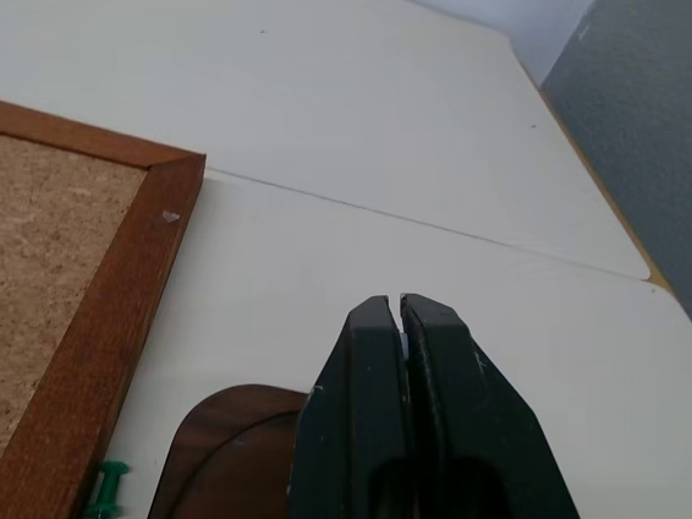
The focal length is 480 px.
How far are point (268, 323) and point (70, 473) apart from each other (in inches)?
2.78

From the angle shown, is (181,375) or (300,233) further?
(300,233)

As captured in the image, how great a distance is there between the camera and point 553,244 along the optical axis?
10.17 inches

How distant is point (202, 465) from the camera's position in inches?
4.65

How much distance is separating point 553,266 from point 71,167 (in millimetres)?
220

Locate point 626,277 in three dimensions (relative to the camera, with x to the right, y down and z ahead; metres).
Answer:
(0.153, 0.010, 0.259)

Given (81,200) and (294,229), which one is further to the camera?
(294,229)

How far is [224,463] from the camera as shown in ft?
0.394

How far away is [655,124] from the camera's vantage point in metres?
0.467

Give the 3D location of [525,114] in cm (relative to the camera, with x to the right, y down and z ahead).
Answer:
(14.3, -11.5, 38.2)

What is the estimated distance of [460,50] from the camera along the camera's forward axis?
0.434m

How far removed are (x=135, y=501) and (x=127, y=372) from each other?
32 mm

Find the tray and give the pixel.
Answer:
[224, 458]

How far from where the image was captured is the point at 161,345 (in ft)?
0.480

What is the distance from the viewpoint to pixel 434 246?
223 mm

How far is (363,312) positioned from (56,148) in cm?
15.3

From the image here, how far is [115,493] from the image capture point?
0.375 ft

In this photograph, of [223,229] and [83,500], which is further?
[223,229]
